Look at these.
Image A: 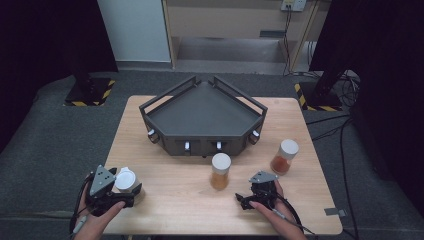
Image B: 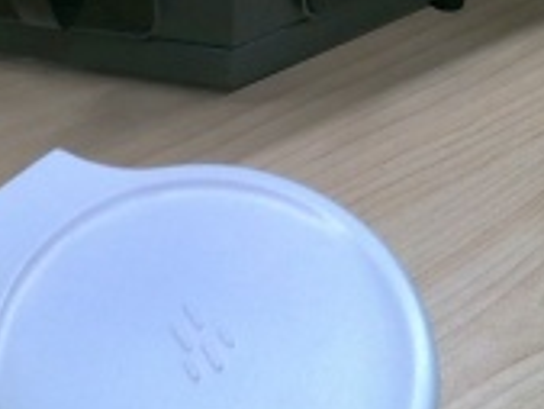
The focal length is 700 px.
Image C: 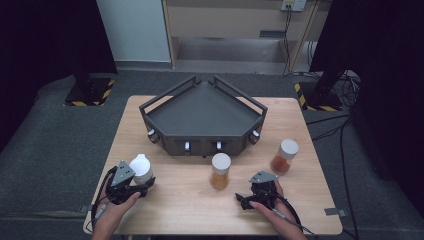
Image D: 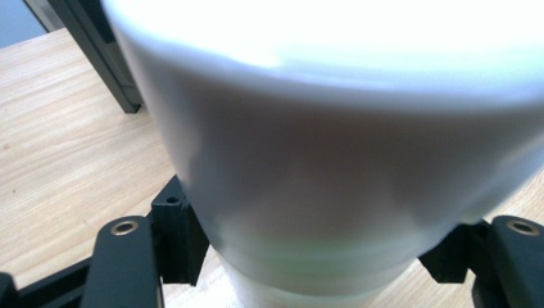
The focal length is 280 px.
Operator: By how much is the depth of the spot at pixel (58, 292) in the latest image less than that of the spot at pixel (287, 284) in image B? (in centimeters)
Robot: 3.0 cm
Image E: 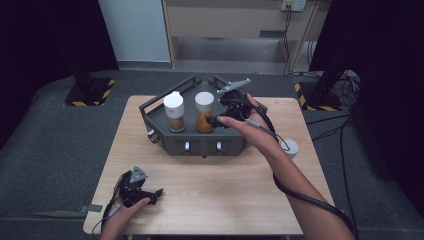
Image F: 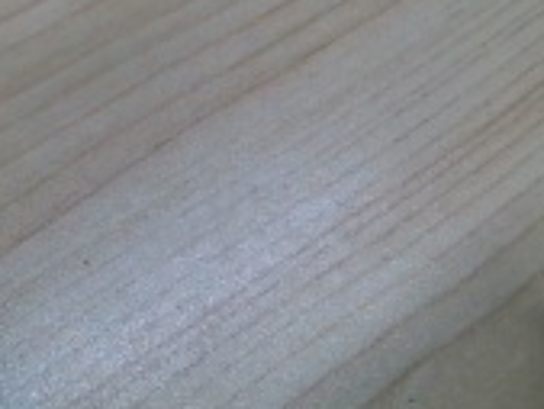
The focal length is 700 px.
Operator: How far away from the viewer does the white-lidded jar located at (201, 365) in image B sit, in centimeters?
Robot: 8.5 cm
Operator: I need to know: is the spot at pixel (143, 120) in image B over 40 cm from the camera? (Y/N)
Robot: N
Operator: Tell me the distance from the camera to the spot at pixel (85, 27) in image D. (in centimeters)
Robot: 20.6 cm
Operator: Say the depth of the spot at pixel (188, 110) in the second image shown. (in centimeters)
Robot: 30.0 cm
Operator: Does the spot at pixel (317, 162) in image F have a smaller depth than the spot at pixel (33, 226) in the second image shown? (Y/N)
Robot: N
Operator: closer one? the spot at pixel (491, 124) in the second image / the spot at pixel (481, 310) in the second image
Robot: the spot at pixel (481, 310) in the second image
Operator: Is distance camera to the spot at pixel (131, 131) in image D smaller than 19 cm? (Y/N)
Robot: N
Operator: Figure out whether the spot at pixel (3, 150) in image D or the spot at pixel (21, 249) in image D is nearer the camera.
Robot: the spot at pixel (21, 249) in image D
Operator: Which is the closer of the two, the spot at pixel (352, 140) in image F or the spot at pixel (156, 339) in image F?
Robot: the spot at pixel (156, 339) in image F
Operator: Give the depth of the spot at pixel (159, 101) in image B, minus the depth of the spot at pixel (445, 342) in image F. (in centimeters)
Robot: 17.5 cm
